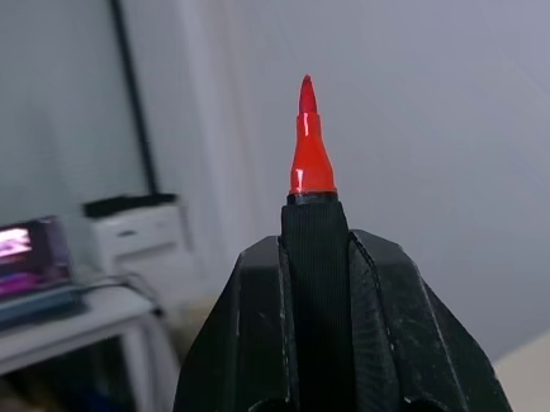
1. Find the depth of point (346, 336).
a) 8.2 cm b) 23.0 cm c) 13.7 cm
a
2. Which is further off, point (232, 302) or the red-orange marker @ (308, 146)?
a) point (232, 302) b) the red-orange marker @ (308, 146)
b
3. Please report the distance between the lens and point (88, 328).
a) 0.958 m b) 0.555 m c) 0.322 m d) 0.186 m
a
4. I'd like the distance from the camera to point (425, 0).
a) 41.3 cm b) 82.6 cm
b
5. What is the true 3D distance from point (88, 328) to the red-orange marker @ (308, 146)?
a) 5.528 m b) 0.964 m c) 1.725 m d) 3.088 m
b
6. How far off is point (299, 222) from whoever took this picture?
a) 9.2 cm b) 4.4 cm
a
